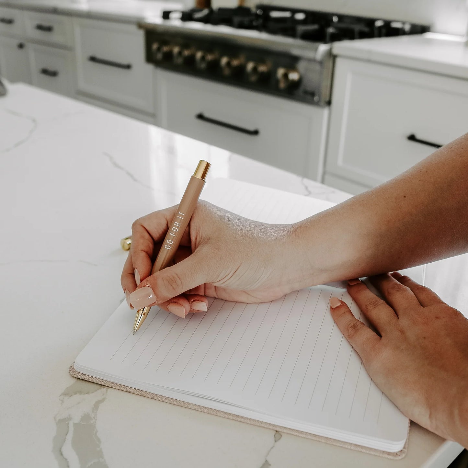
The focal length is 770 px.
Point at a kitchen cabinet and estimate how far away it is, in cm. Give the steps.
Location: (244, 122)
Edge pixels: (155, 92), (323, 147)
Span in the image = sqrt((323 - 155)^2 + (147 - 92)^2) = 177 px
True span ≈ 64.3 cm
Distance from the camera = focal length * true span / span in the image = 770 * 64.3 / 177 = 279.7 cm
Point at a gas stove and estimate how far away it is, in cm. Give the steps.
Location: (262, 46)
Edge pixels: (147, 46), (428, 30)
Span in the image = sqrt((428 - 147)^2 + (46 - 30)^2) = 281 px
True span ≈ 100.1 cm
Distance from the camera = focal length * true span / span in the image = 770 * 100.1 / 281 = 274.3 cm
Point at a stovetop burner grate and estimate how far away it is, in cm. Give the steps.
Location: (299, 22)
Edge pixels: (162, 15), (428, 30)
Span in the image = sqrt((428 - 162)^2 + (30 - 15)^2) = 266 px
True span ≈ 97.8 cm
Distance from the camera = focal length * true span / span in the image = 770 * 97.8 / 266 = 283.1 cm
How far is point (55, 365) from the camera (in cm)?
127.2
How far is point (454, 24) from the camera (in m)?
2.752
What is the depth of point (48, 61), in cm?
373.6
